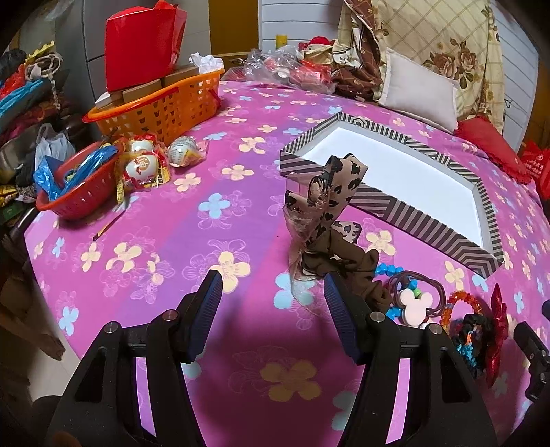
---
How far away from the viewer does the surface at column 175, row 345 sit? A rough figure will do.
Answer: 6cm
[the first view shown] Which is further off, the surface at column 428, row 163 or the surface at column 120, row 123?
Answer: the surface at column 428, row 163
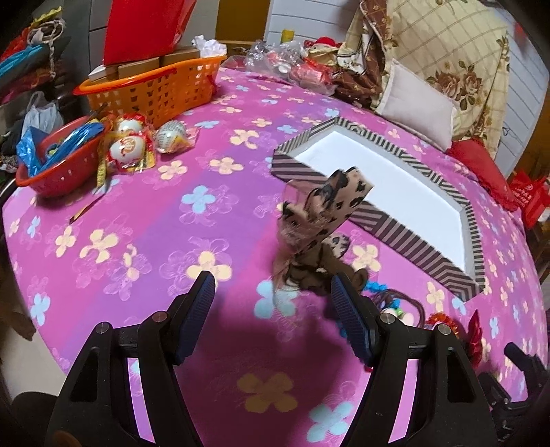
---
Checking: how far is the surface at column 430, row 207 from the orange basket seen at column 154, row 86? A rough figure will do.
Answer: 51cm
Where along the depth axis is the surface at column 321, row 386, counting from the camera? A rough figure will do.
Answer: 12cm
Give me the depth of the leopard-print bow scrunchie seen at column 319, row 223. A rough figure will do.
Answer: 11cm
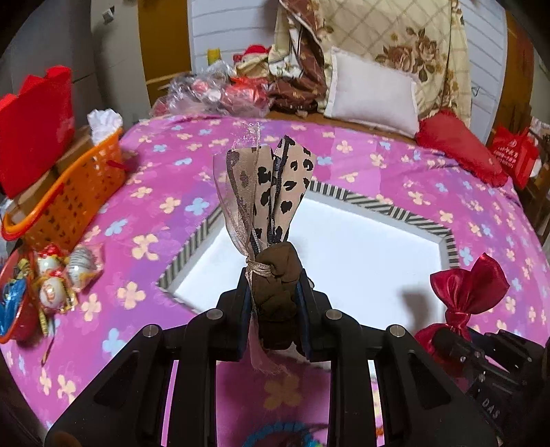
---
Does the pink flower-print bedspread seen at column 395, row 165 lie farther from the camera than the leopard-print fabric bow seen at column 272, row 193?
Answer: yes
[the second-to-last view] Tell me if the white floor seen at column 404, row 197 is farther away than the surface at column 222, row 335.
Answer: yes
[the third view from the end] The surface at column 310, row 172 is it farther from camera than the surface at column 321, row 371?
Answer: yes
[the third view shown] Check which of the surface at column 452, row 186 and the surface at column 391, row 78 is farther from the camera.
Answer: the surface at column 391, row 78
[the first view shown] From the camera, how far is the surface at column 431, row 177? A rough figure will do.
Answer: 30cm
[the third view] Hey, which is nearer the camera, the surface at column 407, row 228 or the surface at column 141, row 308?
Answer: the surface at column 141, row 308
